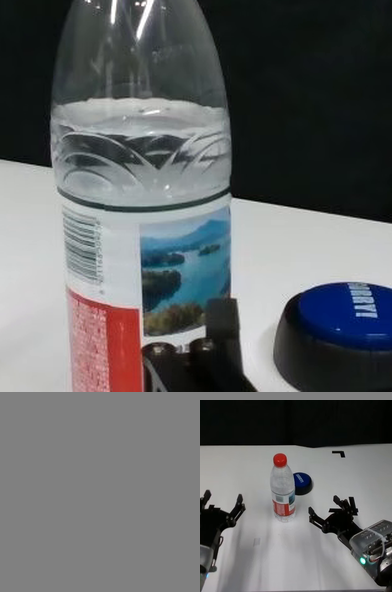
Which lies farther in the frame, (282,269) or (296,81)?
(296,81)

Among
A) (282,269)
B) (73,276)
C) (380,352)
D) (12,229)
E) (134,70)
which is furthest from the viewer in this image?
(12,229)

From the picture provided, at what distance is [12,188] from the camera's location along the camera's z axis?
703 mm

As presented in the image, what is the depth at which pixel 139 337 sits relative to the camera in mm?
256

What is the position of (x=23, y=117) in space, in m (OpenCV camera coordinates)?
(-0.171, -0.078, 0.745)

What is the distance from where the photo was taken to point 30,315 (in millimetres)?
450

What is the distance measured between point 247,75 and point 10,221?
22.9cm

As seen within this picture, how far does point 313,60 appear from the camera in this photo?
0.601m

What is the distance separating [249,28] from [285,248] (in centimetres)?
18.3

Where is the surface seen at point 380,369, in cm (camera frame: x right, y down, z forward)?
(8.5, 8.0, 34.7)

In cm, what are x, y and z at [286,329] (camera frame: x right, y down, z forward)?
(4.6, 6.8, 37.8)

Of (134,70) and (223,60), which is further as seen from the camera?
(223,60)

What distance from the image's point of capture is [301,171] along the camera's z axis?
64.2 cm

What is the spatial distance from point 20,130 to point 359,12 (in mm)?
357

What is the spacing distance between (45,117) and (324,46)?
0.946 feet

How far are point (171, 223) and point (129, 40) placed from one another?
60mm

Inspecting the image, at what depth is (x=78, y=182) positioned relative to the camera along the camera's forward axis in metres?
0.248

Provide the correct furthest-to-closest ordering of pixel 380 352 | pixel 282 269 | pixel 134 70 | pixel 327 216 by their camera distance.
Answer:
1. pixel 327 216
2. pixel 282 269
3. pixel 380 352
4. pixel 134 70

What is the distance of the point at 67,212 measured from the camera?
259 millimetres

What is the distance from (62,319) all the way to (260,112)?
275mm

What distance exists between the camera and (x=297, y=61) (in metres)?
0.606

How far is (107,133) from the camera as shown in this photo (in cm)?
23.8
